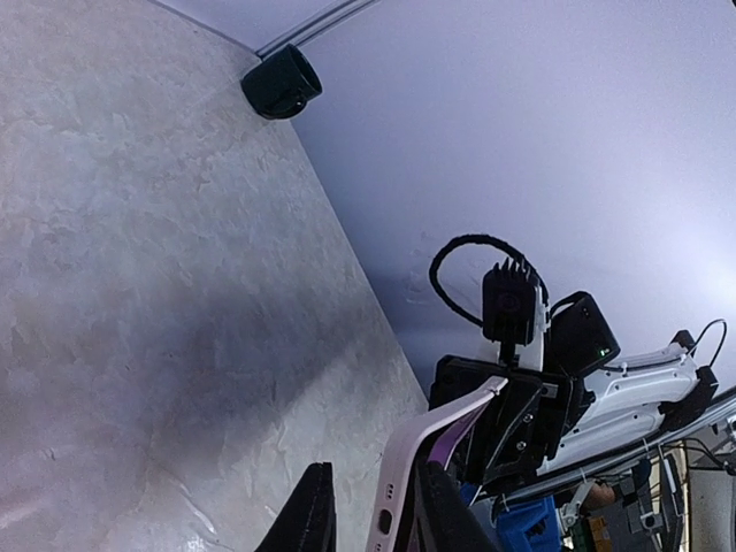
<question>Find the distance between pixel column 391, row 158 and pixel column 521, row 244. Measure in m.</question>
<answer>approximately 0.269m</answer>
<question>Pixel column 521, row 244 vs pixel column 170, row 380: is the first one nearer the camera? (Y/N)</question>
<answer>N</answer>
<question>Could you estimate how far pixel column 391, row 158 is from the camera, in m?</question>
<answer>approximately 0.687m</answer>
